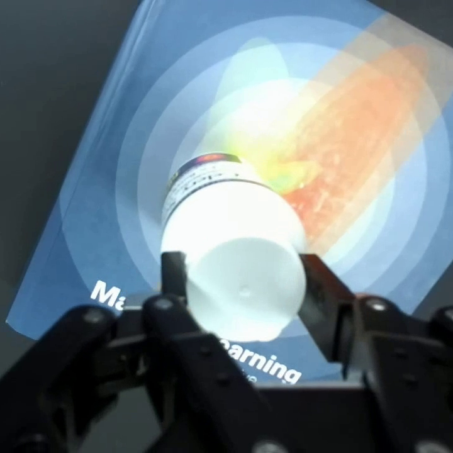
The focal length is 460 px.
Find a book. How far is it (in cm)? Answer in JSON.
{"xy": [82, 251], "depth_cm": 25.6}
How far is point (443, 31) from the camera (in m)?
0.252
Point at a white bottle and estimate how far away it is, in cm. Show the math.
Position in the image: (232, 211)
Edges: (160, 247), (304, 247)
Size in pixels = 304 − 160 = 144 px
Actual size ≈ 5.4 cm
Depth = focal length × actual size ÷ size in pixels = 460 × 5.4 ÷ 144 = 17.2 cm
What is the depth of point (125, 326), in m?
0.122
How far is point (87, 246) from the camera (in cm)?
25.5
